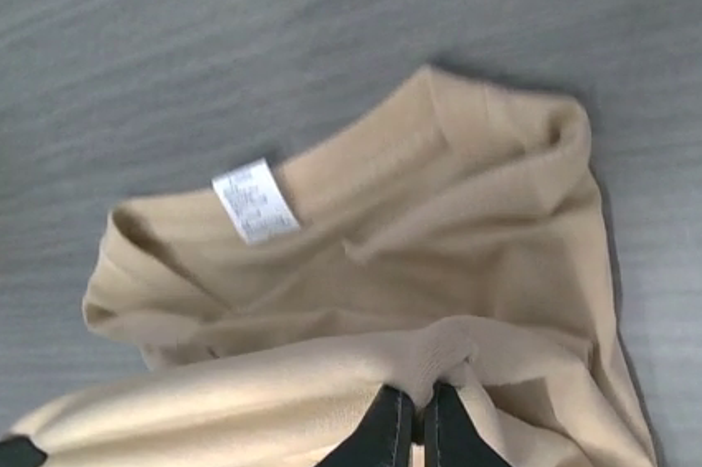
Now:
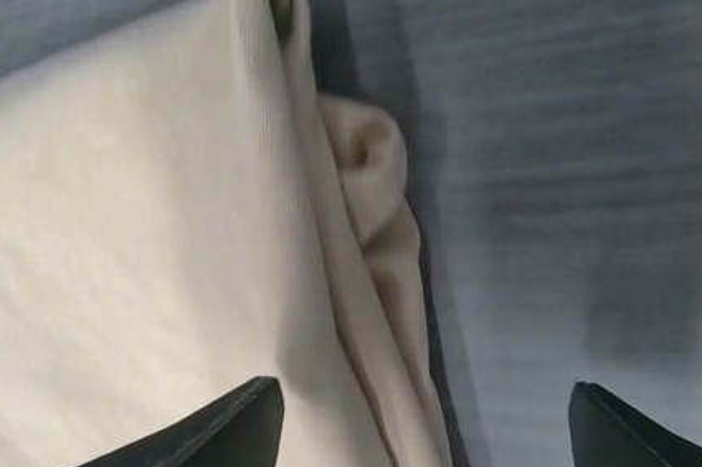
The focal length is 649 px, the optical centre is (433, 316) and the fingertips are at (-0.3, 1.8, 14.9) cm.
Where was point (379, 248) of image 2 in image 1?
[564, 210]
